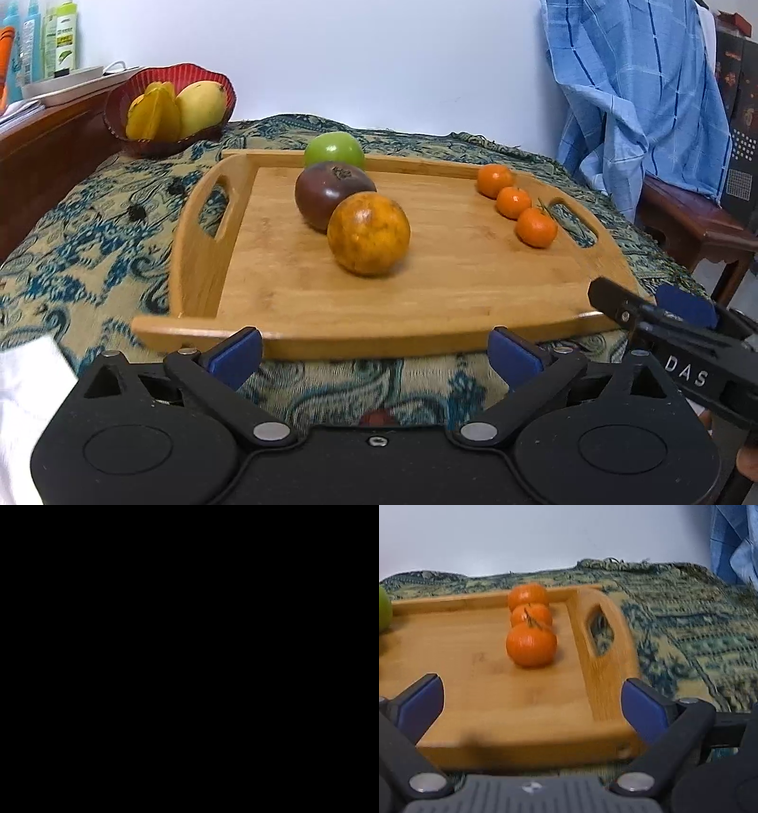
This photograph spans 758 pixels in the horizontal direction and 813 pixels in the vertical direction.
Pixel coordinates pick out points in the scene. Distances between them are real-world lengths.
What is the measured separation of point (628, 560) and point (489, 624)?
500 millimetres

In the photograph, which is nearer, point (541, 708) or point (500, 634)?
point (541, 708)

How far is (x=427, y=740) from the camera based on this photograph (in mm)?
178

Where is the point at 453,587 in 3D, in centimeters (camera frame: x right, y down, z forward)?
(-19.0, -11.4, 56.0)

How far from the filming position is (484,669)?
27.9 centimetres

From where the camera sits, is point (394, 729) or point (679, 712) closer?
point (394, 729)

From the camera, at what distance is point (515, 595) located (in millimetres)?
352

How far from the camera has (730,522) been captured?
662mm

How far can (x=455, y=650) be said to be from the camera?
12.11 inches

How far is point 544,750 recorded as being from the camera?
182 millimetres

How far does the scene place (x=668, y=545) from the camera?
0.76 m

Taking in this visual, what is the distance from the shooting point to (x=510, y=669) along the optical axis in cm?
27.7

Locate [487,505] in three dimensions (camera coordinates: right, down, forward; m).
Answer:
(-0.169, -0.322, 0.691)

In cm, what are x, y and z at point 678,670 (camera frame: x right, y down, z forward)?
(8.8, 1.1, 27.8)

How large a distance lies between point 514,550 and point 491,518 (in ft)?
0.28

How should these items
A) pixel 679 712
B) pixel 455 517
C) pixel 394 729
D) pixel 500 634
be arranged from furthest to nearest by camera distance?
pixel 455 517 > pixel 500 634 > pixel 679 712 > pixel 394 729

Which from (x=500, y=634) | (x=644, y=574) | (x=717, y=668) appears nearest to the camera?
(x=717, y=668)

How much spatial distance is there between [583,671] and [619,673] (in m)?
0.05

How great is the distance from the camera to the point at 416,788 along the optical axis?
5.8cm

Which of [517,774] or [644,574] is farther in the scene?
[644,574]

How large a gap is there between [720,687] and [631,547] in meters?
0.57

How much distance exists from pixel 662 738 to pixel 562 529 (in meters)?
0.71

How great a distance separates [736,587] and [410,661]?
44.0cm
